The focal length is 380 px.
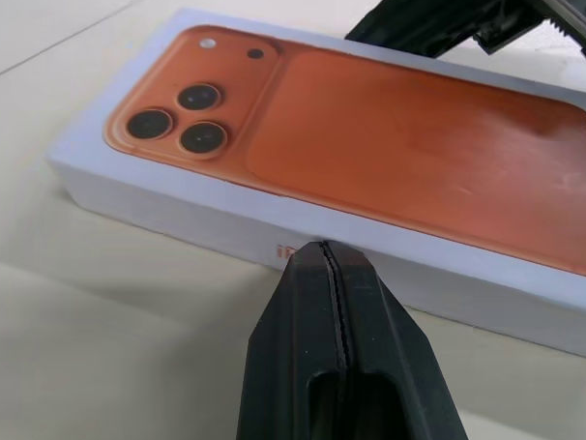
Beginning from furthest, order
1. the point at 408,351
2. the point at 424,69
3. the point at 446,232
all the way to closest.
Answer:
the point at 424,69
the point at 446,232
the point at 408,351

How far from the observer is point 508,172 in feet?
0.35

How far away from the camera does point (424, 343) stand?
6.4 cm

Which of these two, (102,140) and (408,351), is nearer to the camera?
(408,351)

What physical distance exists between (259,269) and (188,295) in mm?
24

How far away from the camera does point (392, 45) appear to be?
15.6 cm

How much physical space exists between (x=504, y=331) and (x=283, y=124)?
0.291ft

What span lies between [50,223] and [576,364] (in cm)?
17.5

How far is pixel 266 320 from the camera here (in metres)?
0.07

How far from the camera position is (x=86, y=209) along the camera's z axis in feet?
0.44

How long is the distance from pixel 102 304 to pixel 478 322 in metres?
0.11

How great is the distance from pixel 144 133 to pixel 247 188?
1.59 inches

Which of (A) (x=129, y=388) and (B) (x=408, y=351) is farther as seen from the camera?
(A) (x=129, y=388)

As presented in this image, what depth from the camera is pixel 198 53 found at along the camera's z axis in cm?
14.0

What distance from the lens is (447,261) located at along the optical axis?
0.09 meters

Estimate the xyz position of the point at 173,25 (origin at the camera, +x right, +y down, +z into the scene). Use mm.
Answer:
(-48, -78, 151)

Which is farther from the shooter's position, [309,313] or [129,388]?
[129,388]

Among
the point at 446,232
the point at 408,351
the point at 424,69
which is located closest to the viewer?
the point at 408,351

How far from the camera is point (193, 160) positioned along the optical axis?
112mm

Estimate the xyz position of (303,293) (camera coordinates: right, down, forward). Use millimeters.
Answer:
(2, 13, 69)

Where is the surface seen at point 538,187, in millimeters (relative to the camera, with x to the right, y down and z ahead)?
(67, -9, 105)

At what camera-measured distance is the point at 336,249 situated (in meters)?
0.09

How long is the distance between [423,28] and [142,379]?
15.8cm
